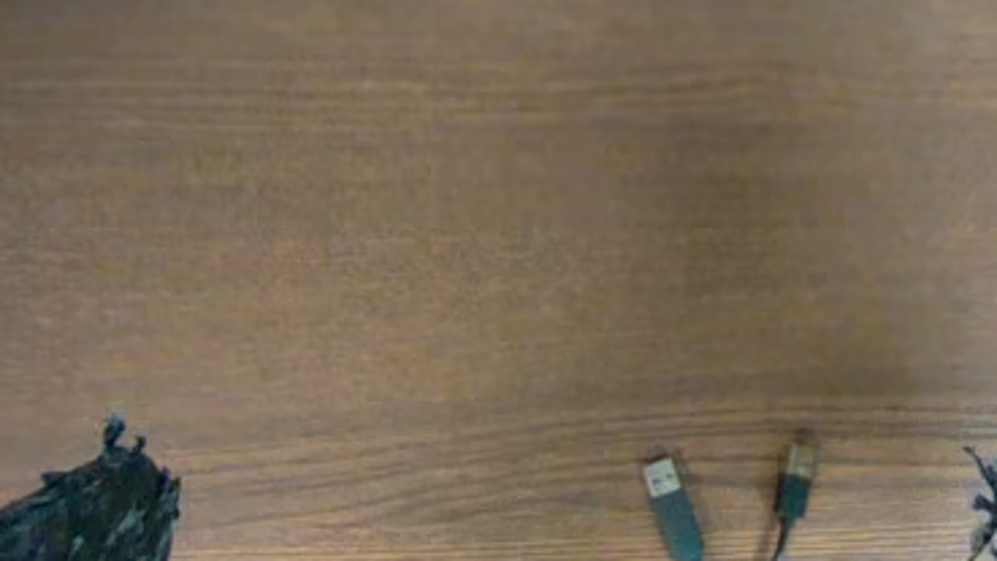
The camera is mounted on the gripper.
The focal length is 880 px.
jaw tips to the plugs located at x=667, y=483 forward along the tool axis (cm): 20
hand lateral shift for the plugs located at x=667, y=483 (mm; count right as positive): 25
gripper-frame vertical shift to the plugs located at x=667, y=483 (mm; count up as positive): -189
